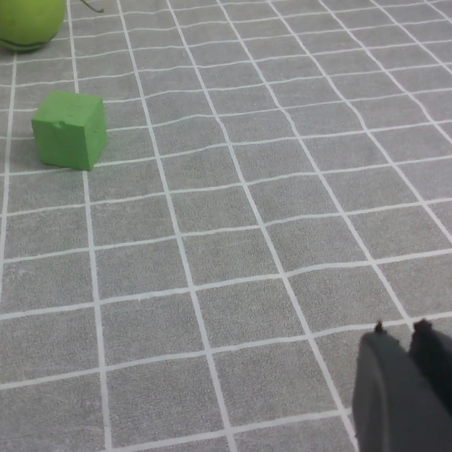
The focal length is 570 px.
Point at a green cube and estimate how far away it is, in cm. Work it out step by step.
Position in the image: (70, 130)
Edge pixels: (31, 125), (106, 135)
Apparent size = √((106 − 31)² + (135 − 125)²) = 76 px
Physical size ≈ 4.9 cm
Distance = focal length × physical size / apparent size = 570 × 4.9 / 76 = 36.8 cm
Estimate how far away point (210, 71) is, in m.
0.45
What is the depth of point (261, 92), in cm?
42.6
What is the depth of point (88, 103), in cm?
35.3
